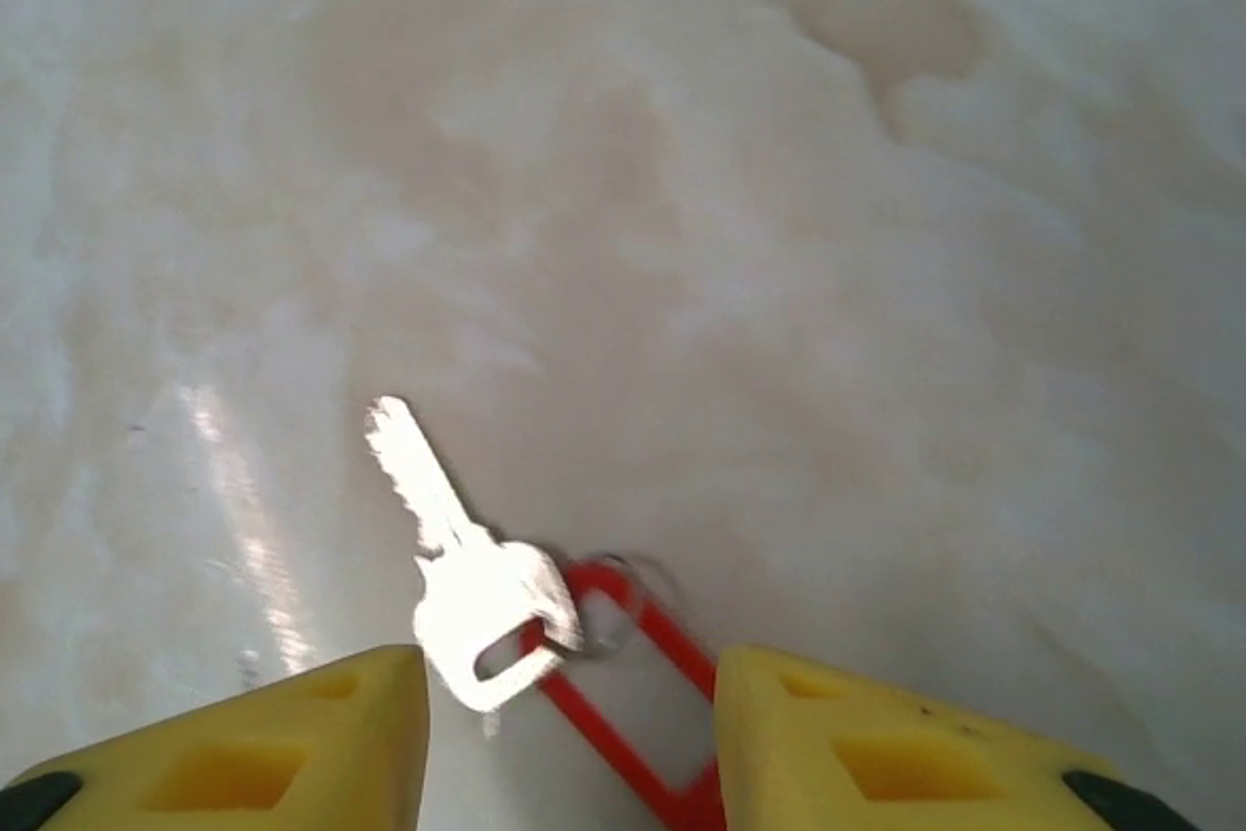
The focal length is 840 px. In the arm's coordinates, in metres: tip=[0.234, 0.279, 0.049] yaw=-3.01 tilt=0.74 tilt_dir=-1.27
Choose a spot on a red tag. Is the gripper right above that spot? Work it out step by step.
Red tag: at (630, 692)
Going straight down, the gripper lands at: (610, 664)
Gap right in the picture ≈ 0.003 m
Gap up in the picture ≈ -0.004 m
Picture right, in the arm's axes = (cos(yaw), sin(yaw)) = (cos(-3.01), sin(-3.01)) = (-0.991, -0.131)
Picture up, in the arm's axes = (-sin(yaw), cos(yaw)) = (0.131, -0.991)
Move = gap right · picture right + gap up · picture up = 0.003 · (-0.991, -0.131) + (-0.004) · (0.131, -0.991) = (-0.003, 0.004) m
Target = tip + move = (0.234, 0.279) + (-0.003, 0.004) = (0.231, 0.283) m
Length of the move = √((-0.003)² + 0.004²) = 0.005 m
Lined up (within 0.02 m)? 0.005 < 0.02, so yes
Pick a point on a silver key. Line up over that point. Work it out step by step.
Silver key: at (456, 567)
Going straight down, the gripper lands at: (610, 664)
Gap right in the picture ≈ -0.024 m
Gap up in the picture ≈ 0.015 m
Picture right, in the arm's axes = (cos(yaw), sin(yaw)) = (cos(-3.01), sin(-3.01)) = (-0.991, -0.131)
Picture up, in the arm's axes = (-sin(yaw), cos(yaw)) = (0.131, -0.991)
Move = gap right · picture right + gap up · picture up = -0.024 · (-0.991, -0.131) + 0.015 · (0.131, -0.991) = (0.026, -0.012) m
Target = tip + move = (0.234, 0.279) + (0.026, -0.012) = (0.260, 0.267) m
Length of the move = √(0.026² + (-0.012)²) = 0.029 m
Lined up before the move (within 0.02 m)? 0.029 ≥ 0.02, so no
